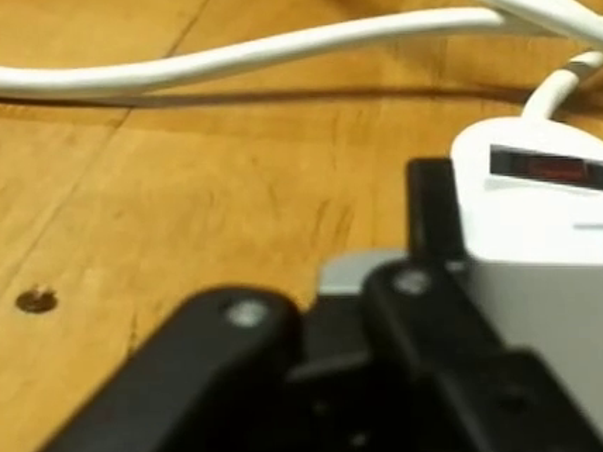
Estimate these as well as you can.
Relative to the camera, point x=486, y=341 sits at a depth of 10cm.
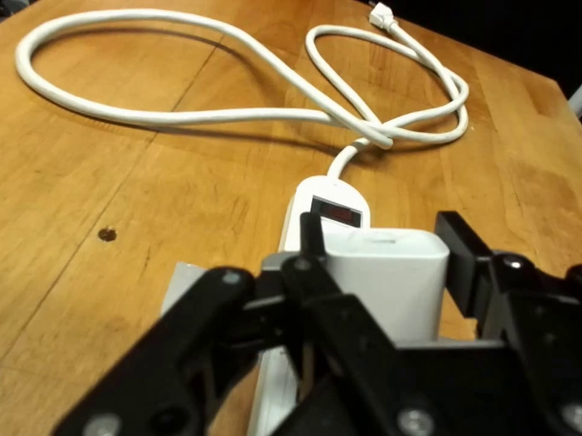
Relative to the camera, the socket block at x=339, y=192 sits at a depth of 28cm.
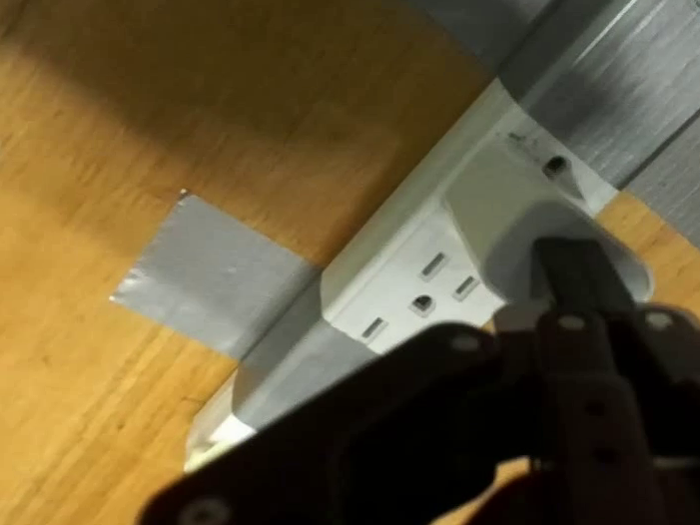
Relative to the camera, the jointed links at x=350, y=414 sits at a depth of 10cm.
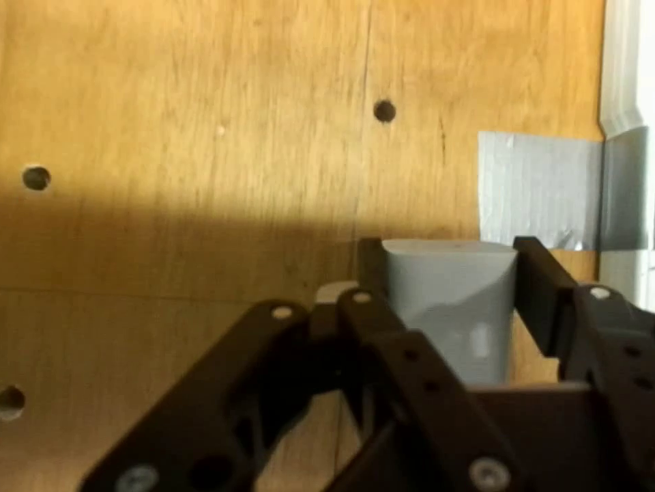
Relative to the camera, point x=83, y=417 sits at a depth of 19cm.
